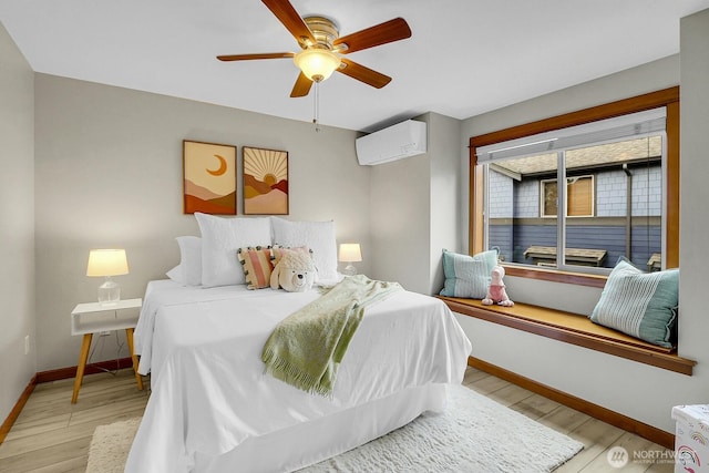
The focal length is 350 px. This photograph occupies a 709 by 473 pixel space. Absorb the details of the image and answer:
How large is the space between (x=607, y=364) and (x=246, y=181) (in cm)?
336

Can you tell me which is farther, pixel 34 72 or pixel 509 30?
pixel 34 72

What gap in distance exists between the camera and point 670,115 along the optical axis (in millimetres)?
2434

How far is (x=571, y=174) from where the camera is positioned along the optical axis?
3217 millimetres

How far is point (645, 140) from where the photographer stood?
2707 millimetres

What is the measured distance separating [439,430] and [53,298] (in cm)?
308

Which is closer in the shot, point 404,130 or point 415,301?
point 415,301

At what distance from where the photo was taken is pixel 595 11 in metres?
1.94

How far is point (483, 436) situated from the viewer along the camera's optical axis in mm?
2105

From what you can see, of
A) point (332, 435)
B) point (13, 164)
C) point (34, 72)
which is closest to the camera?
point (332, 435)

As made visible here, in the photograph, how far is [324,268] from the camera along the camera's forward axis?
313 cm

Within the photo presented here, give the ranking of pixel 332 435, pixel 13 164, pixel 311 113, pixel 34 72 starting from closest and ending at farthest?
pixel 332 435 → pixel 13 164 → pixel 34 72 → pixel 311 113

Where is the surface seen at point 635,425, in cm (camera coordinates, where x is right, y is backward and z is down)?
(173, -218, 117)

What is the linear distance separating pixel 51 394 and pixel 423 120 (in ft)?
13.0

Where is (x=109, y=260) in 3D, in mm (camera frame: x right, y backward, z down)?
(-1800, -2594, 179)

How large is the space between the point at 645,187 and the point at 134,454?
141 inches

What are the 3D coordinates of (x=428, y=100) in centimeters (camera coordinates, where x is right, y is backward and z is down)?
(69, -331, -128)

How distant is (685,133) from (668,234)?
747 mm

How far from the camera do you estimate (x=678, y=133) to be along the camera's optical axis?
240 cm

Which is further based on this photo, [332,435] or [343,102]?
[343,102]

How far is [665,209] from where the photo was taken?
8.14ft

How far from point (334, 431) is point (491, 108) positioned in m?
3.18

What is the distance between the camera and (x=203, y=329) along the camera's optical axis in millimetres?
1667
